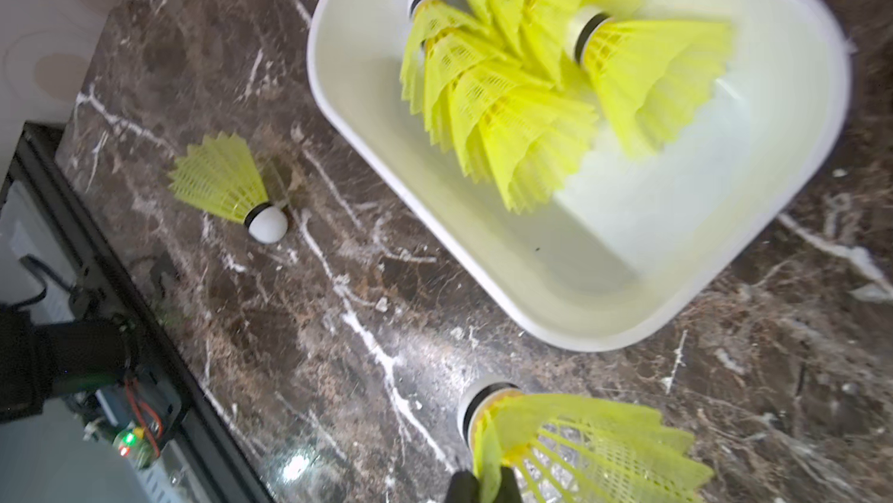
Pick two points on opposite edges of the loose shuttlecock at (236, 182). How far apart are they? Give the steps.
True size ≈ 5.2 cm
Edge pixels: (219, 216), (252, 154)
Apparent size = √((252 − 219)² + (216 − 154)²) = 70 px
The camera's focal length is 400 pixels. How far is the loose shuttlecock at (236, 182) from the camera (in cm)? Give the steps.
Depth = focal length × true size ÷ apparent size = 400 × 5.2 ÷ 70 = 29.7 cm
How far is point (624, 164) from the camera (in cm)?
22.9
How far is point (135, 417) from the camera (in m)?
0.38
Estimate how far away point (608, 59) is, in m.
0.19
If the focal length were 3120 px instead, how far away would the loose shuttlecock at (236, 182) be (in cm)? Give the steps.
Depth = focal length × true size ÷ apparent size = 3120 × 5.2 ÷ 70 = 231.8 cm
